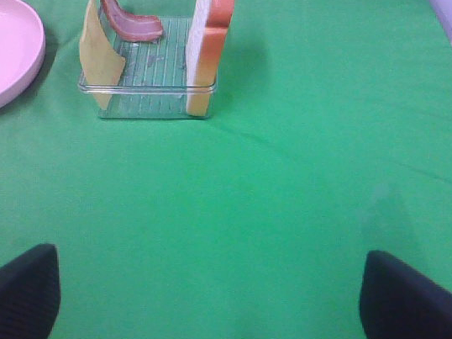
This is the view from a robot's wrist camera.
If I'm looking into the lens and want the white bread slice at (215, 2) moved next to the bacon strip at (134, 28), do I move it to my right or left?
right

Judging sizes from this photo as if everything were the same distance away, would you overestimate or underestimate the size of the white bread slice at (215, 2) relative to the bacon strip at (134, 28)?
overestimate

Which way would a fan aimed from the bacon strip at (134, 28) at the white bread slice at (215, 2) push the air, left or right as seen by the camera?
right

